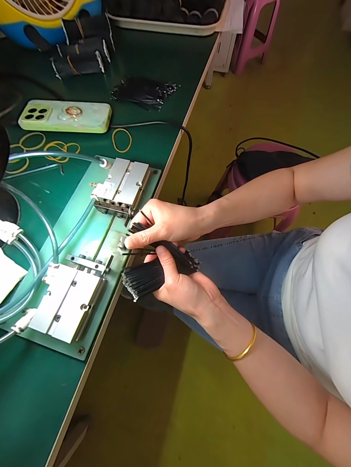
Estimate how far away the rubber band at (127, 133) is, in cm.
34.0
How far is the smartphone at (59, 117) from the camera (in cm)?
34.1
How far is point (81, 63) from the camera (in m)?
0.39
